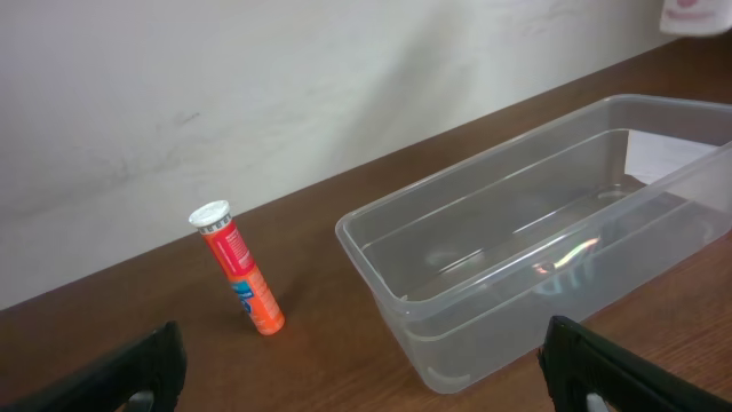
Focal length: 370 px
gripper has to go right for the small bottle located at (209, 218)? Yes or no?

no

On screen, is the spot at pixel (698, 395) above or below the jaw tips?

The spot at pixel (698, 395) appears below the jaw tips in the photo.

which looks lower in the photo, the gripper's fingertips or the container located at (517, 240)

The gripper's fingertips are lower in the photo.

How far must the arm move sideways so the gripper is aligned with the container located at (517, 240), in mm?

With respect to the gripper tips, the lateral displacement of the container located at (517, 240) is 151 millimeters right.

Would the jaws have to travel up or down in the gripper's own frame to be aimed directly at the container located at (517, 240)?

In the end effector's frame, the vertical direction toward the container located at (517, 240) is down.

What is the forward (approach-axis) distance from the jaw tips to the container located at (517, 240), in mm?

Ignoring sideways offset, the container located at (517, 240) is ahead of the fingertips along the gripper's axis by 249 millimeters.

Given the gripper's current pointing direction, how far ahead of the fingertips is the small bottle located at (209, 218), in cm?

The axial distance from the jaws to the small bottle located at (209, 218) is 18.8 centimeters.

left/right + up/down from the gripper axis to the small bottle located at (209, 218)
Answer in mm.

To center the small bottle located at (209, 218) on the tool axis, the gripper moves 124 millimeters left and 64 millimeters down.

